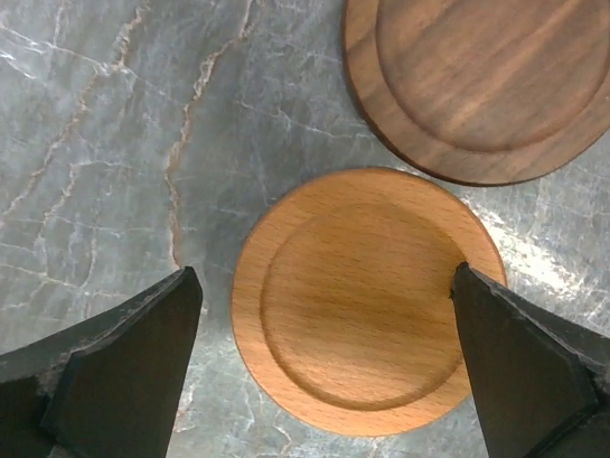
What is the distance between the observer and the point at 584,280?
0.154 meters

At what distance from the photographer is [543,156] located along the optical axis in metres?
0.142

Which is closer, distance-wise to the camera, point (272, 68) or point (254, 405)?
point (272, 68)

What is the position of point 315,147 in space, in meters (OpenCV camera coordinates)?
(0.003, -0.026, 0.154)

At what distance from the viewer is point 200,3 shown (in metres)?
0.148

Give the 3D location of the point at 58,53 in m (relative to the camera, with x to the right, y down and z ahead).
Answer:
(-0.077, -0.055, 0.155)

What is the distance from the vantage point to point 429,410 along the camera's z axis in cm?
15.8

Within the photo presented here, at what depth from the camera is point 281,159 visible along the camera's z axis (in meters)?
0.155

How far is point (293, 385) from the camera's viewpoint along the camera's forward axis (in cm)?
16.1

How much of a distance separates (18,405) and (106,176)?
107mm

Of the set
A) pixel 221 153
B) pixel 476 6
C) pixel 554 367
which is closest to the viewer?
pixel 554 367

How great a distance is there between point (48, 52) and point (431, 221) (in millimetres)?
131

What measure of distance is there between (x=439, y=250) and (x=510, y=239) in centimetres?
2.6

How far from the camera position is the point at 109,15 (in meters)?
0.152

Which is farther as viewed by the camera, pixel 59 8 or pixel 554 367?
pixel 59 8

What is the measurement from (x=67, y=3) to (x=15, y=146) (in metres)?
0.049

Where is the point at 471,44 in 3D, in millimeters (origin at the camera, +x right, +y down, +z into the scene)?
(49, -54, 138)

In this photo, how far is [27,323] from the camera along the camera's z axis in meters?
0.174

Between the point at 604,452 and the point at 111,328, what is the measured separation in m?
0.088

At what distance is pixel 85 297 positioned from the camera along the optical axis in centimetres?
17.0

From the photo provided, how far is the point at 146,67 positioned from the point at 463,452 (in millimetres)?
169

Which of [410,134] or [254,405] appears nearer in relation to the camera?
[410,134]

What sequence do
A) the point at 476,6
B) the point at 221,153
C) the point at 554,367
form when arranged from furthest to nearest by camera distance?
the point at 221,153 > the point at 476,6 > the point at 554,367
